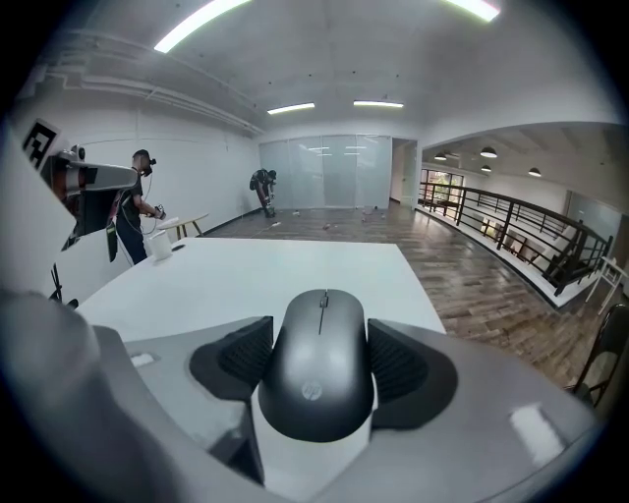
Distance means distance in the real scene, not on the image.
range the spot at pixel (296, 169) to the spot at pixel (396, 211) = 3.22 meters
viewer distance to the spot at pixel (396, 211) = 3.96 meters
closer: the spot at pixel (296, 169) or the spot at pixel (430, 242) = the spot at pixel (430, 242)
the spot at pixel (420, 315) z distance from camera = 0.19 meters
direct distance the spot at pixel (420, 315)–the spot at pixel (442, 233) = 3.17 meters
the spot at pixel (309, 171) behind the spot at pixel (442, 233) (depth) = 1.77 meters
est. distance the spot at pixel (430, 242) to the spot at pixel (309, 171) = 3.72 meters
